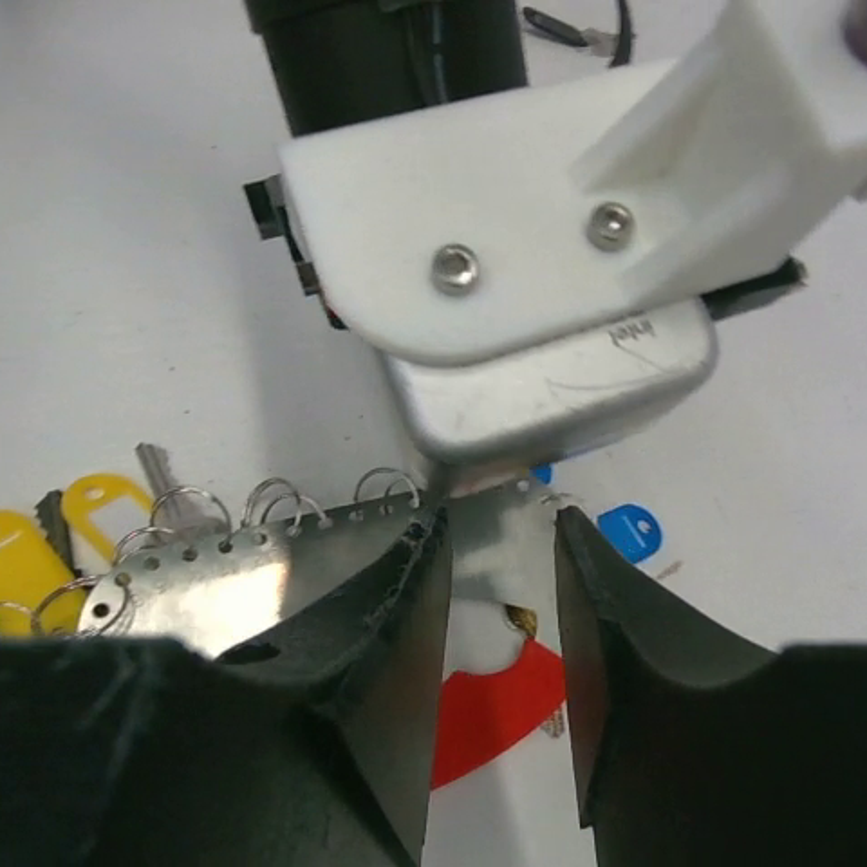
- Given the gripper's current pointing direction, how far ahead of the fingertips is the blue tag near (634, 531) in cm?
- Approx. 6.0 cm.
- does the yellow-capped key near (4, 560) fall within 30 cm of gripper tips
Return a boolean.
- True
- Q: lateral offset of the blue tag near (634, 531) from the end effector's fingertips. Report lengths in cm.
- Right 4.8 cm.
